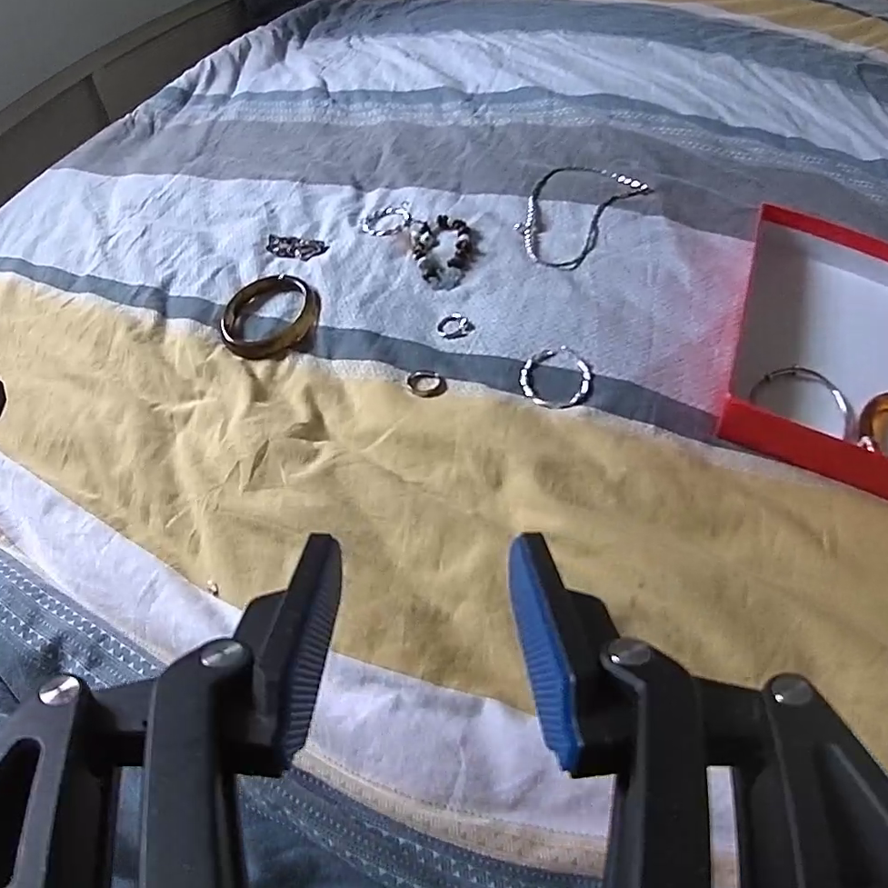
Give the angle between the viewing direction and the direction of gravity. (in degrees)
About 34°
